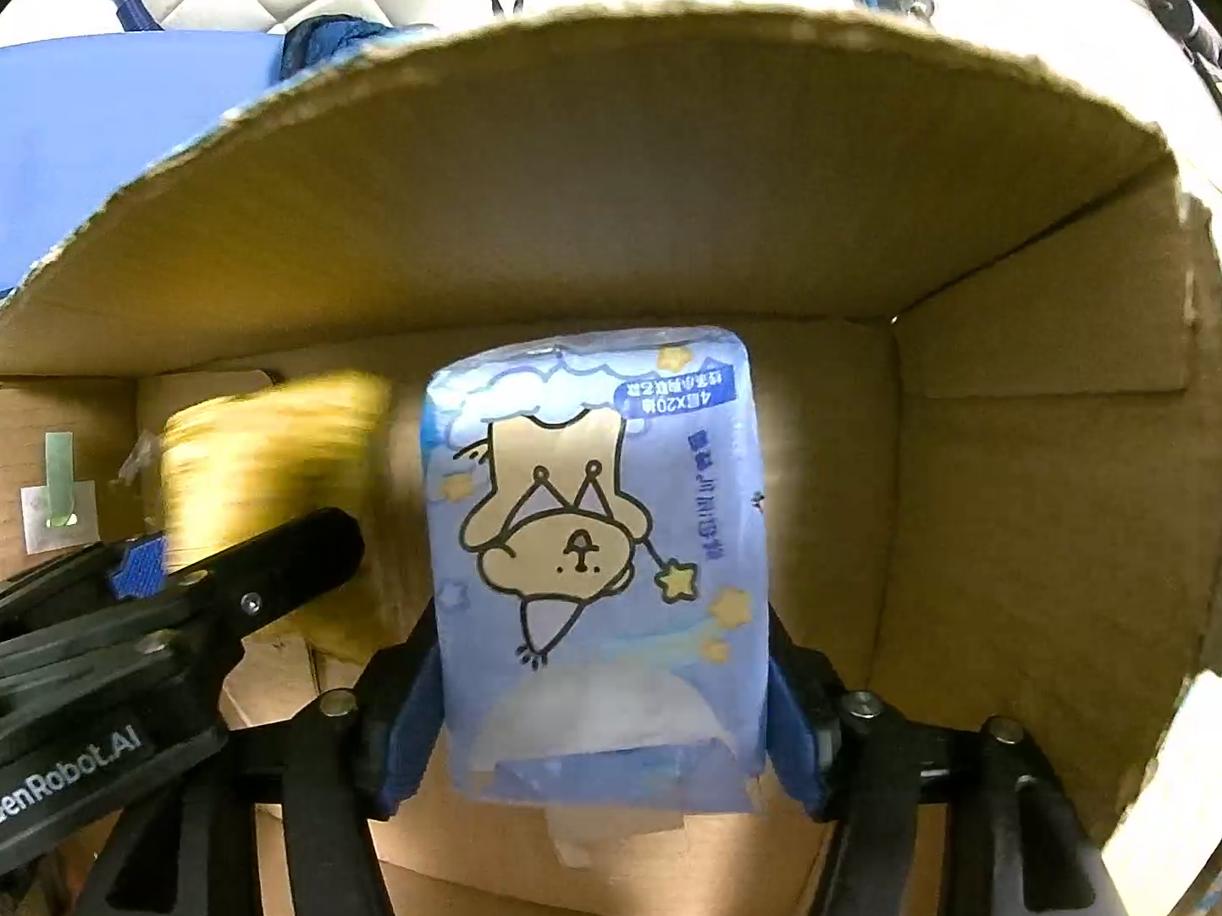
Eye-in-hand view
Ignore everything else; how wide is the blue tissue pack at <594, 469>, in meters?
0.054
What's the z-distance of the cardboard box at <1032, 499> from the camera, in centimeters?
7.2
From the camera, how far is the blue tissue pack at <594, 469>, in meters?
0.081
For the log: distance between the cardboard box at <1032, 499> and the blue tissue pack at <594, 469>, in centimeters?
8.3
